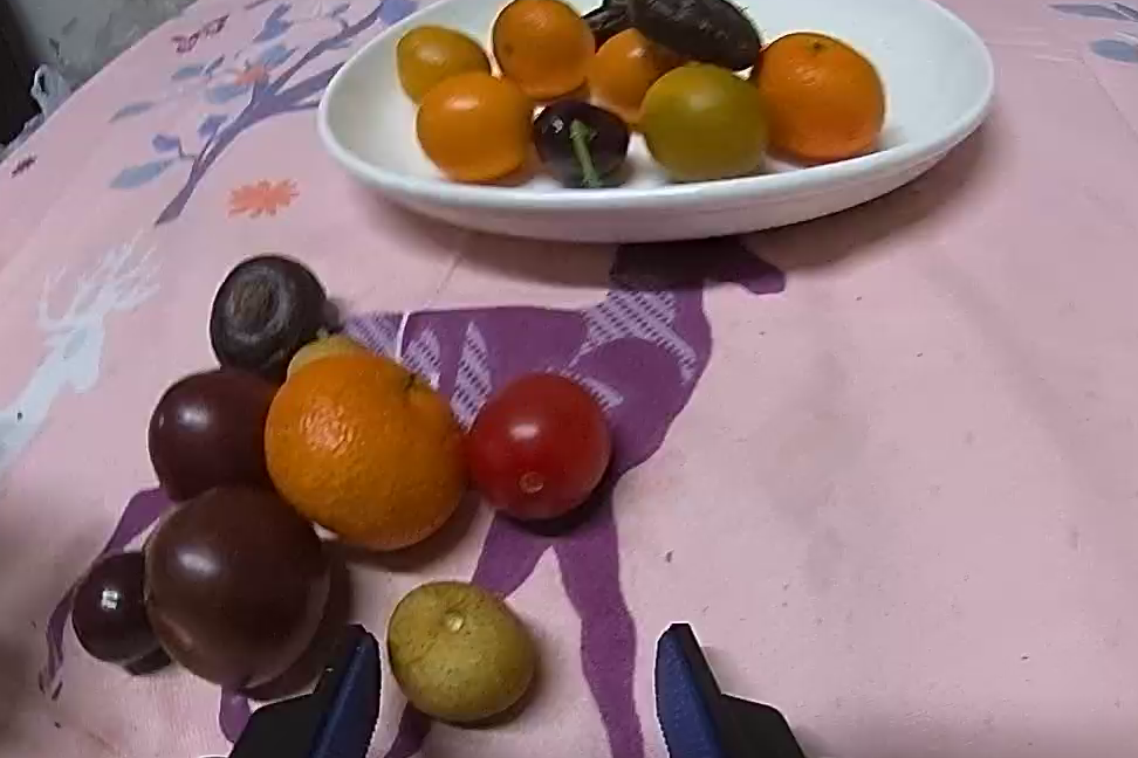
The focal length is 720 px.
(1) Looking through the camera, which side of the orange at (823, 94) does the red tomato at (537, 442) sit on, left or right?
Solution: Left
(2) If the image is revealed gradually from the bottom up, which of the dark purple round fruit at (232, 564) or the orange at (823, 94) appears last?
Solution: The orange
(3) Starting above the orange at (823, 94), does the gripper need to move left in the image to reach the red tomato at (537, 442)?
Solution: Yes
(4) Scanning this photo from bottom to top, which do you reach first, the dark purple round fruit at (232, 564) or the red tomato at (537, 442)?
Solution: The dark purple round fruit
(5) Suppose the planner mirrors the frame horizontally. Which side, right or left, holds the dark purple round fruit at (232, 564)?
Solution: Right
